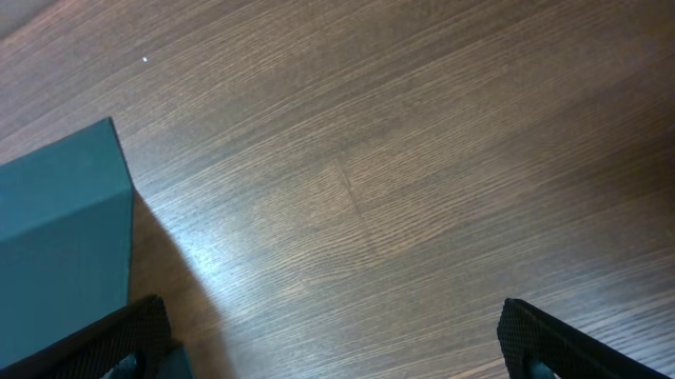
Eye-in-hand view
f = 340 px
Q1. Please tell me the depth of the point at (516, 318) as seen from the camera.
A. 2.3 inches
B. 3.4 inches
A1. B

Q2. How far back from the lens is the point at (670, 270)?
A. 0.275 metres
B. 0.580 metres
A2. A

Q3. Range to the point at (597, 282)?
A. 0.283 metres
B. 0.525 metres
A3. A

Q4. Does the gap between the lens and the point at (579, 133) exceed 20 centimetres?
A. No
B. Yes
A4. B

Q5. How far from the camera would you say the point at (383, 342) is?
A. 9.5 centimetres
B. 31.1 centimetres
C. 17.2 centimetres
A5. B

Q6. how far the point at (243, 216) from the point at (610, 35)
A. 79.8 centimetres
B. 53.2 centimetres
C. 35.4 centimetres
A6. C

